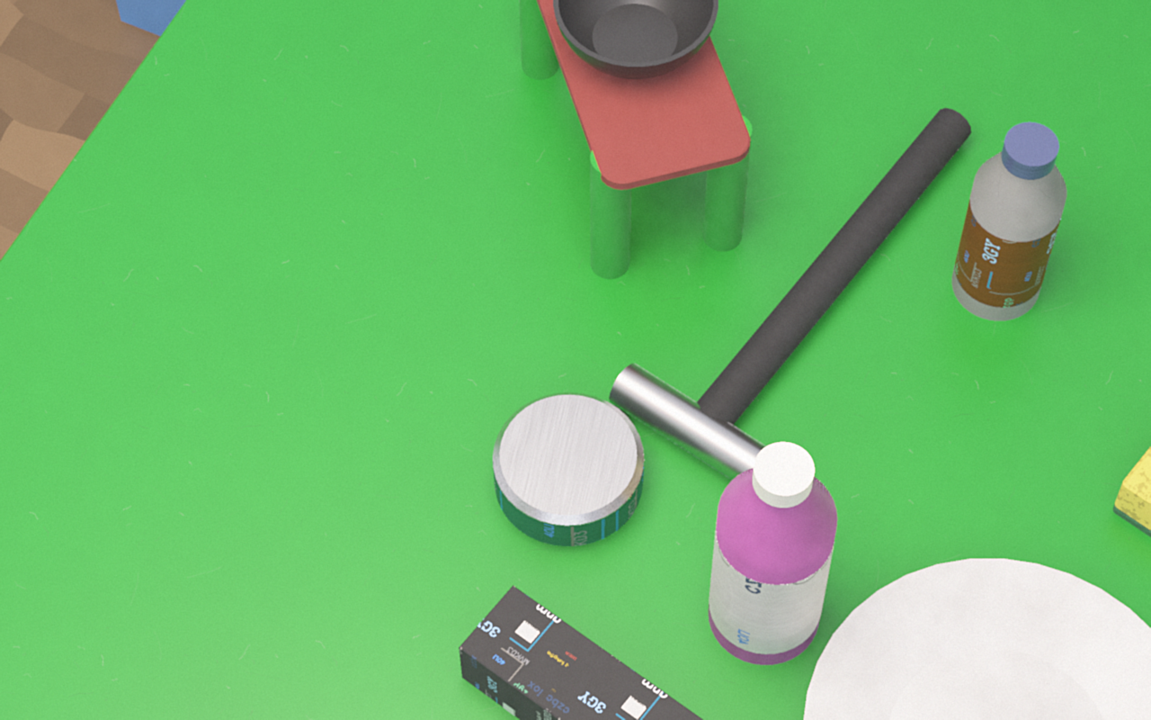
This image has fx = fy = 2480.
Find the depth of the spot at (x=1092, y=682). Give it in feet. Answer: 4.4ft
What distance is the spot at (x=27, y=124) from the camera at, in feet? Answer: 8.6ft
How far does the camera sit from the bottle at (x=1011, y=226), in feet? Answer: 4.6ft
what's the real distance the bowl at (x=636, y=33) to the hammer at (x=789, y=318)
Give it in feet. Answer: 0.6ft
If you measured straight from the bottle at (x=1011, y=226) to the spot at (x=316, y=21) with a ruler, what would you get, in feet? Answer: 1.6ft
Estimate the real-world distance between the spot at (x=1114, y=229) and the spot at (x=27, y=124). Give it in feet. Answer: 4.8ft
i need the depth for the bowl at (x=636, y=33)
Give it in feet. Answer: 4.7ft
